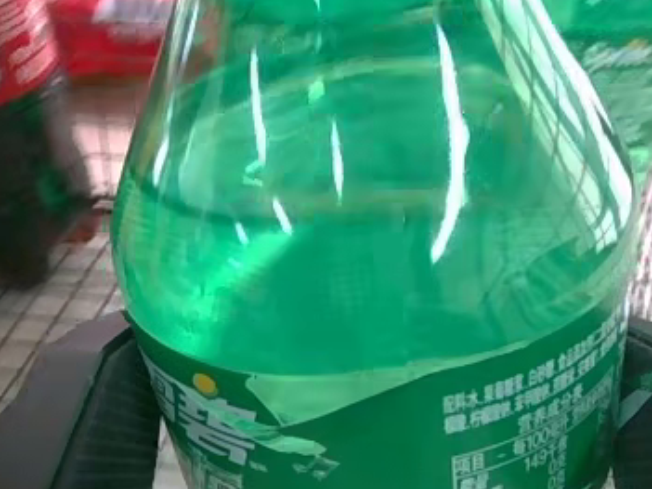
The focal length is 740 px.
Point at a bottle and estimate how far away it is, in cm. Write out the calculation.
Position in the image: (418, 473)
Edge pixels: (125, 291), (625, 291)
Size in the image = 625 − 125 = 500 px
Actual size ≈ 5.0 cm
Distance = focal length × actual size / size in the image = 740 × 5.0 / 500 = 7.4 cm
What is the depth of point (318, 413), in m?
0.067
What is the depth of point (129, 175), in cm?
7.7
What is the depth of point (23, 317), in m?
0.259
